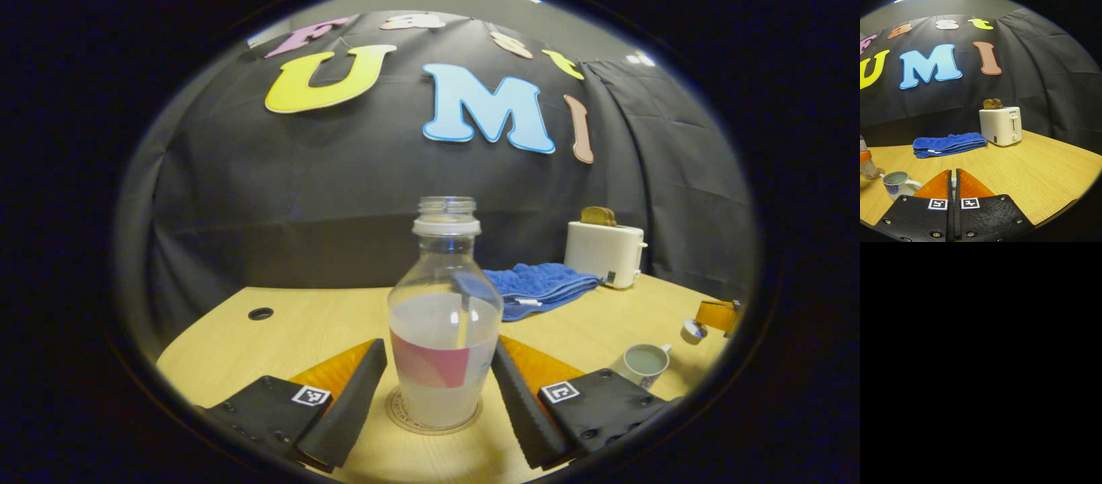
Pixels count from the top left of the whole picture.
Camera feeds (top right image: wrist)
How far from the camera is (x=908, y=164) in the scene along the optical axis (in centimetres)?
29.3

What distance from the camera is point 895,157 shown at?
33.6 centimetres

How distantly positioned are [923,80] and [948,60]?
0.726 ft

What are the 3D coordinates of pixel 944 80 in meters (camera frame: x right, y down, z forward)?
(-0.198, -0.275, 0.564)

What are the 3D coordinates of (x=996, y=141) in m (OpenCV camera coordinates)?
(0.067, 0.095, 0.438)

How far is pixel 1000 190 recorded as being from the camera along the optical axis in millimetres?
173

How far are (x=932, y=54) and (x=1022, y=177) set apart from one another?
2.674 feet

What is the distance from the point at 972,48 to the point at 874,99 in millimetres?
788

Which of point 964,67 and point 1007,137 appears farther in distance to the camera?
point 964,67

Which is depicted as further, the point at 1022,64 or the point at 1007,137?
the point at 1022,64

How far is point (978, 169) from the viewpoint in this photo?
0.899ft

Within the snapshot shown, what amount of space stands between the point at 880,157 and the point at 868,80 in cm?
60.8

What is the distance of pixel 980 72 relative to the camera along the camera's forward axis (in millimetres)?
634

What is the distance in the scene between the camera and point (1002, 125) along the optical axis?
0.408 meters

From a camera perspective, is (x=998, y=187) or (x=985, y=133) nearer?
(x=998, y=187)

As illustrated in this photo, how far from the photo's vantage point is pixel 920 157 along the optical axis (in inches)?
13.99

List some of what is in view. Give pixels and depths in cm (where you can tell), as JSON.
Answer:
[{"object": "white teapot lid", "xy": [953, 184]}, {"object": "white toaster", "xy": [1001, 126], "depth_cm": 41.1}, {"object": "folded blue towel", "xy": [948, 144], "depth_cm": 44.2}, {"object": "wooden table", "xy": [1039, 174]}]

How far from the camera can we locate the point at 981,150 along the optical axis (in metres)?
0.413
